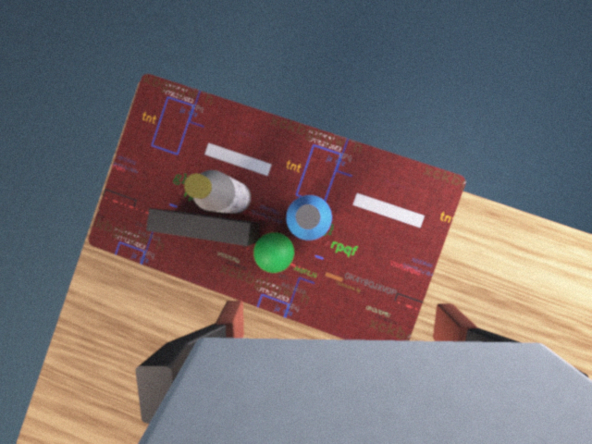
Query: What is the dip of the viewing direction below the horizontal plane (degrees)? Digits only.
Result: 86
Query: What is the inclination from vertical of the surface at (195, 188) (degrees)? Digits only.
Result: 90
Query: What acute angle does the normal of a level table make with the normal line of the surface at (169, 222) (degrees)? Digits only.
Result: 0
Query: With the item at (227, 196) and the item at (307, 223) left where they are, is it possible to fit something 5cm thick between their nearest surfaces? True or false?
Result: True
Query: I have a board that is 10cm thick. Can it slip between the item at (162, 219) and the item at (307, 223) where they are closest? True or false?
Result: False
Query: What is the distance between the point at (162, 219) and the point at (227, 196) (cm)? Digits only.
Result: 13
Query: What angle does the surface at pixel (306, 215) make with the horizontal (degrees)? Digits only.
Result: 0
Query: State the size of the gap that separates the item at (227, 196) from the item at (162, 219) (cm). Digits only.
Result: 1
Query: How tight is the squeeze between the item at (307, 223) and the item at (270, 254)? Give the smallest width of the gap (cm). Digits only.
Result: 2
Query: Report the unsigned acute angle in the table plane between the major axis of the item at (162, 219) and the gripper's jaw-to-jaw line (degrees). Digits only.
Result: 8
